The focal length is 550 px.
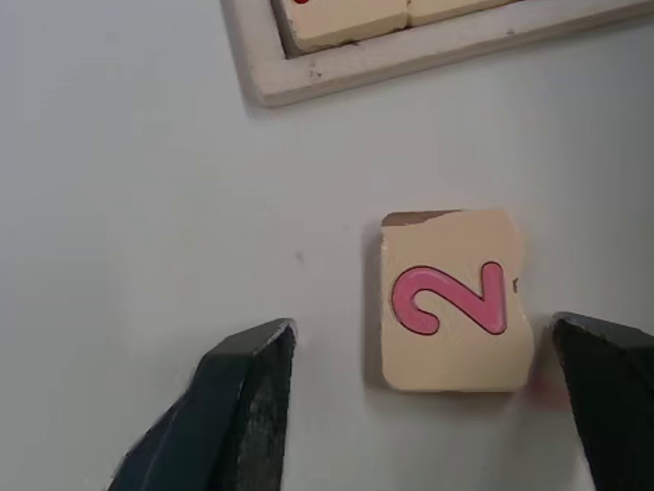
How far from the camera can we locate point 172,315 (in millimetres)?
109

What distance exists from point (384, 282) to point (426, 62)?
52mm

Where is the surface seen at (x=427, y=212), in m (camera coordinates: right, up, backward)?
(0.020, 0.007, -0.111)

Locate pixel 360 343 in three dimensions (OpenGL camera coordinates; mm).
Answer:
(6, -19, -103)

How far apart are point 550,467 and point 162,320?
0.253 ft

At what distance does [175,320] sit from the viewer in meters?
0.109

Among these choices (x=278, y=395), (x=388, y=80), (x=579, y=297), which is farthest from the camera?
(x=388, y=80)

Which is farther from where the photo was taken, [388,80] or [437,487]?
[388,80]

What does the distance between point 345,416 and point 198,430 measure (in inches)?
1.66

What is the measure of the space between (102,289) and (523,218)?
0.085 meters

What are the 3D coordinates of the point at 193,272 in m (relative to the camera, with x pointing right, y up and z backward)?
(-0.026, -0.005, -0.112)

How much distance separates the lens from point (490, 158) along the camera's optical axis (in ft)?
0.377

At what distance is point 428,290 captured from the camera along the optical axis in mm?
104

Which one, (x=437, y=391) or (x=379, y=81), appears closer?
(x=437, y=391)

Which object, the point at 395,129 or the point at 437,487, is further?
the point at 395,129

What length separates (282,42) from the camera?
0.129 m

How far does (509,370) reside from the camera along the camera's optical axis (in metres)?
0.097

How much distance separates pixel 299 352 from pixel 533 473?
4.8 centimetres

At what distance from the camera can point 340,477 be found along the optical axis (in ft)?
0.313

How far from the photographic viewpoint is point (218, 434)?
6.1 cm

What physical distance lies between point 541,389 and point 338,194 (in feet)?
0.182

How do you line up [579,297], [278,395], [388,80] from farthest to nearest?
1. [388,80]
2. [579,297]
3. [278,395]

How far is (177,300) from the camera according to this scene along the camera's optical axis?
0.110 metres
